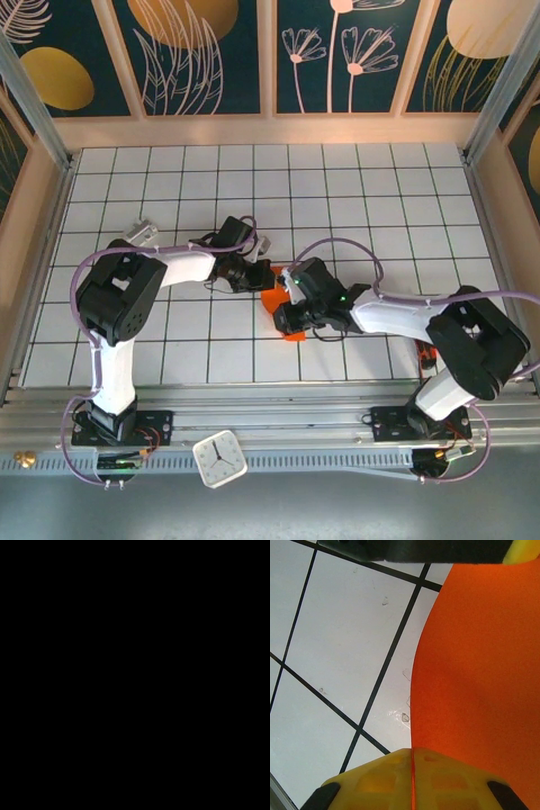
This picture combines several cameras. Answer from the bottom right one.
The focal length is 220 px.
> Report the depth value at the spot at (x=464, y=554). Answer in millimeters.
Roughly 67mm from the viewpoint.
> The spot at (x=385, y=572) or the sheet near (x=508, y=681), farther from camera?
The spot at (x=385, y=572) is further.
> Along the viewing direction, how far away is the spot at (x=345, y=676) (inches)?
Estimated at 6.1in.
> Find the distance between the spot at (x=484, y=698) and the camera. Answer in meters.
Roughly 0.111m.
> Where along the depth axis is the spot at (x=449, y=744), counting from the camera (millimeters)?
Looks like 119mm.
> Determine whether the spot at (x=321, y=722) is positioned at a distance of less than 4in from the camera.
Nope.
